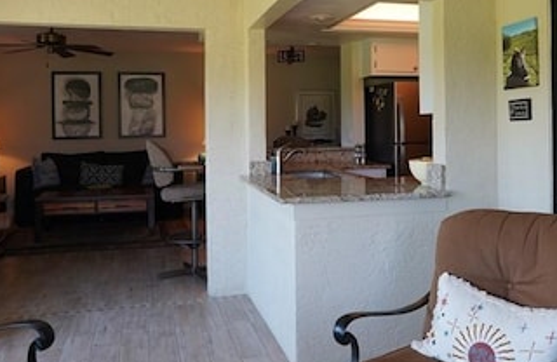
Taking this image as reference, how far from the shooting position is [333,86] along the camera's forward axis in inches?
314

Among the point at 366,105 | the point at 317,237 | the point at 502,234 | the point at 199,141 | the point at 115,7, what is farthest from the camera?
the point at 199,141

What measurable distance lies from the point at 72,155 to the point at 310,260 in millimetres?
5109

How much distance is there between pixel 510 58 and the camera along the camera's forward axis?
9.66ft

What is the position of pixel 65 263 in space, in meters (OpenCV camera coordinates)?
(-2.11, 0.80, 4.67)

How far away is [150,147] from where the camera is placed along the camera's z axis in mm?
4378

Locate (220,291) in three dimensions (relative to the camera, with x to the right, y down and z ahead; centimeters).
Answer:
(-47, 84, 381)

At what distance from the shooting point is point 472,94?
9.92 feet

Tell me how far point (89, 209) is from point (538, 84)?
4.91m

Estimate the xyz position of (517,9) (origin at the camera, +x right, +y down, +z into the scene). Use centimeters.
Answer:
(134, -98, 288)

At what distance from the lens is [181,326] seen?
10.7 feet

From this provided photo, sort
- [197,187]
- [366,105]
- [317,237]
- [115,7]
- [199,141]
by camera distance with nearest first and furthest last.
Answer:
1. [317,237]
2. [115,7]
3. [197,187]
4. [366,105]
5. [199,141]

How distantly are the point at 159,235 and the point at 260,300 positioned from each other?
2692 mm

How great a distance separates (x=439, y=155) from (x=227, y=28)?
1.80 metres

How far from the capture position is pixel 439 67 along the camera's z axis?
3013mm

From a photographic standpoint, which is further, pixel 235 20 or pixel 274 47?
pixel 274 47

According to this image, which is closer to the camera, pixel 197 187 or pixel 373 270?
pixel 373 270

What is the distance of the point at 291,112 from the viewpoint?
25.6 feet

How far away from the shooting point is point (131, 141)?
23.7 feet

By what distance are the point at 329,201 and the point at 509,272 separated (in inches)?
37.2

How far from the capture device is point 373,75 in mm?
5693

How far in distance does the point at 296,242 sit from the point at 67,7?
7.49ft
